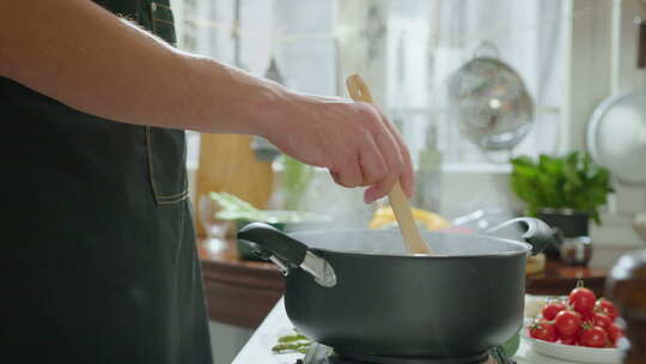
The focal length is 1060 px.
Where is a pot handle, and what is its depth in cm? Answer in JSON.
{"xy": [286, 252], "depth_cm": 96.7}
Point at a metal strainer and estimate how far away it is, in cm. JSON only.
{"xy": [491, 102], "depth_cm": 289.6}
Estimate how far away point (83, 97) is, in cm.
102.3
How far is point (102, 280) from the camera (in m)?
1.276
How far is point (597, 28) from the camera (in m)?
3.144
